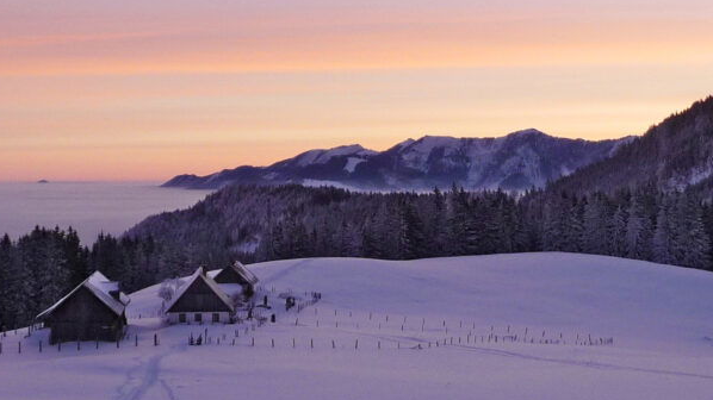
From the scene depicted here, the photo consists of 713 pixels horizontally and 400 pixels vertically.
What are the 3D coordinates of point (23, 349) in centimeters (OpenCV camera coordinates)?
(-2037, 917, 5559)

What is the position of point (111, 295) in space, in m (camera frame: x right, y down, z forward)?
(-16.25, 6.39, 60.24)

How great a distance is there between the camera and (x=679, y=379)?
135 ft

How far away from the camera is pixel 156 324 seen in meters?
64.6

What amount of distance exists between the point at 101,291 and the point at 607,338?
109 feet

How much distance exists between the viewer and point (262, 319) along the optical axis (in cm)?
6522

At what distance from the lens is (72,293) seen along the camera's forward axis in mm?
56242

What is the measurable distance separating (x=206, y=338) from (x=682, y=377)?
27.4 metres

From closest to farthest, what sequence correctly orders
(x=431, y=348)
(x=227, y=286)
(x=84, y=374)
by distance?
(x=84, y=374), (x=431, y=348), (x=227, y=286)

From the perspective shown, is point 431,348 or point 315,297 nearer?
point 431,348

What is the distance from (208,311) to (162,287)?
13317mm

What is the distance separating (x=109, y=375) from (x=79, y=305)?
602 inches

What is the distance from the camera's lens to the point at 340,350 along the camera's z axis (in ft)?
168

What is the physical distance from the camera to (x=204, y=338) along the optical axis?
5578 centimetres

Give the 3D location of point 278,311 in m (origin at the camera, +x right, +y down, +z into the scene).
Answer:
(-6.10, 8.54, 70.82)

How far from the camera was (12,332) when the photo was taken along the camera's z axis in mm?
64043

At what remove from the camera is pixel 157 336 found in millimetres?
58248

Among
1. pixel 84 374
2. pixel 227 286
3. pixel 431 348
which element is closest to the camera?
pixel 84 374

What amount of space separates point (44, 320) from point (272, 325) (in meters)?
15.0

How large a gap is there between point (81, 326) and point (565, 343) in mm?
29931

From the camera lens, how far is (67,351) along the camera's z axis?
53.5 meters

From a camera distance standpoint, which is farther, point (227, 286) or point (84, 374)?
point (227, 286)
